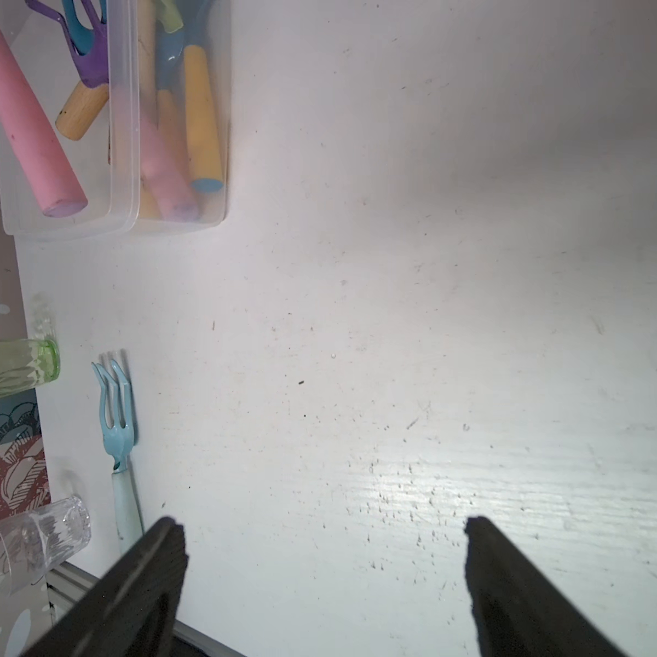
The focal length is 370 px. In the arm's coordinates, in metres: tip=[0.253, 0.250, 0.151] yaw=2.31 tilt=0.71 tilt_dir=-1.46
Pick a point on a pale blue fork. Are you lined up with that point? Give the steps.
Pale blue fork: at (118, 436)
Spot straight below the gripper: (459, 405)
Gap right in the picture ≈ -0.362 m
Gap up in the picture ≈ -0.090 m
Picture right, in the arm's axes = (cos(yaw), sin(yaw)) = (cos(2.31), sin(2.31)) = (-0.674, 0.739)
Picture up, in the arm's axes = (-sin(yaw), cos(yaw)) = (-0.739, -0.674)
Move = gap right · picture right + gap up · picture up = -0.362 · (-0.674, 0.739) + (-0.090) · (-0.739, -0.674) = (0.310, -0.207) m
Target = tip + move = (0.253, 0.250) + (0.310, -0.207) = (0.563, 0.043) m
Length of the move = √(0.310² + (-0.207)²) = 0.373 m
Lined up (within 0.02 m)? 0.373 ≥ 0.02, so no
